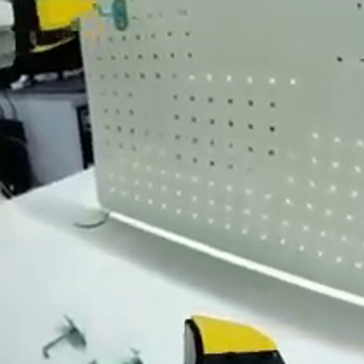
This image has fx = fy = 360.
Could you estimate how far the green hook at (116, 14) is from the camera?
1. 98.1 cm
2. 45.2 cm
2
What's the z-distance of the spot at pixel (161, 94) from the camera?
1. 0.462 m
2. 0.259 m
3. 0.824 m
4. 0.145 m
1
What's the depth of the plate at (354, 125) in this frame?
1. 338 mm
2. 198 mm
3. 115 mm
1
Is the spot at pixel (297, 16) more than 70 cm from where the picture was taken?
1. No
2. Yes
1
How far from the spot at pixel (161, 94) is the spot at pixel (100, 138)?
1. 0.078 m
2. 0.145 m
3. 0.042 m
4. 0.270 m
2
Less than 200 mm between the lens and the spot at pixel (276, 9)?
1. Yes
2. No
2
